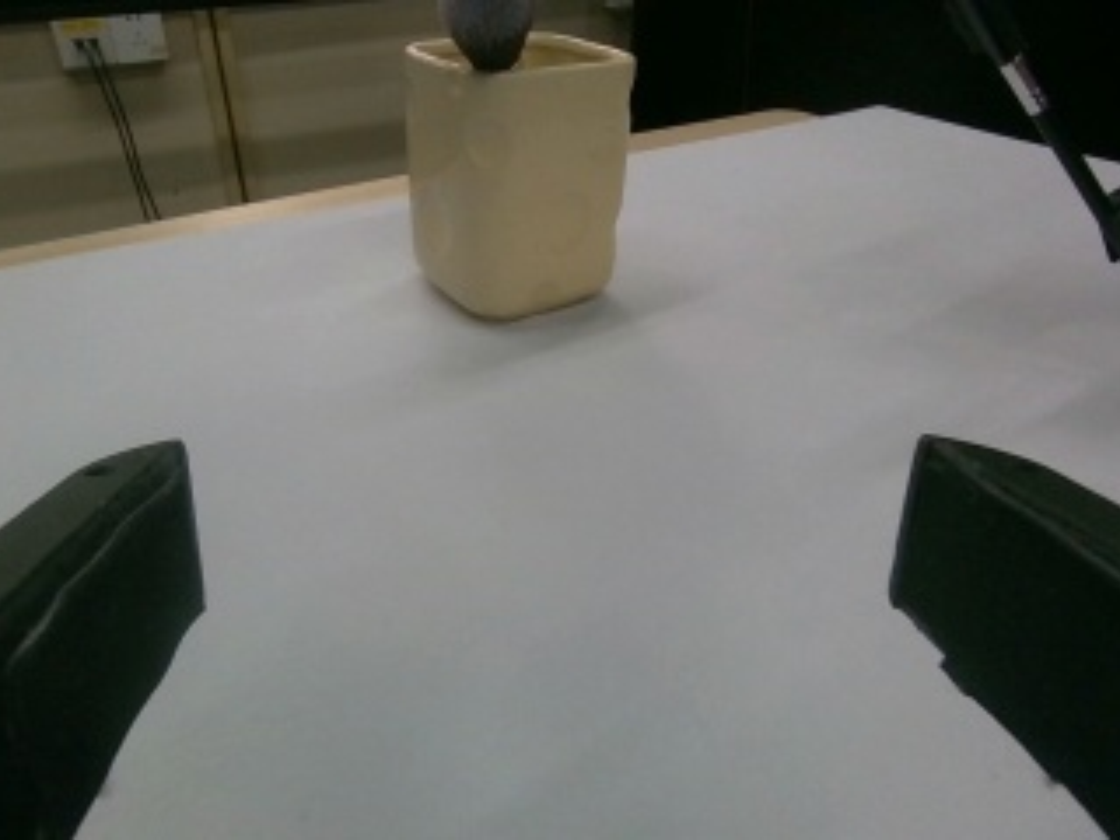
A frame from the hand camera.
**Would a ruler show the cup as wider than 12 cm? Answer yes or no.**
no

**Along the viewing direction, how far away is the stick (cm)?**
25

